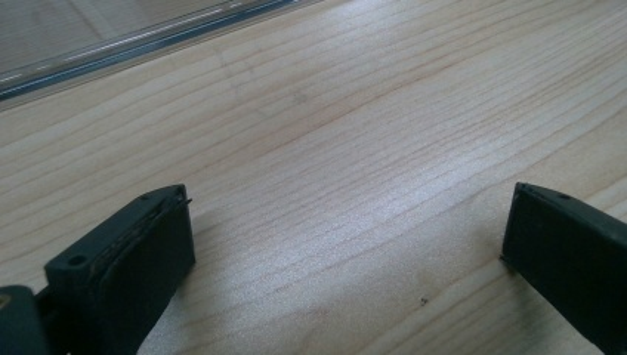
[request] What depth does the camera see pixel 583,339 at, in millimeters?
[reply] Close to 86 mm.
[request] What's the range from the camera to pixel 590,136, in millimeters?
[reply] Approximately 115 mm.
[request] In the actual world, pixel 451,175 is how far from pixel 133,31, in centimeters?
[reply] About 14.5 cm.
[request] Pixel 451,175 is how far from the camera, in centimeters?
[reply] Depth: 10.9 cm.
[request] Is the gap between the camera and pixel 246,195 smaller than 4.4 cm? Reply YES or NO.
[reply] NO.
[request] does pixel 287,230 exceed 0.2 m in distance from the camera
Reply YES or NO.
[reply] NO.
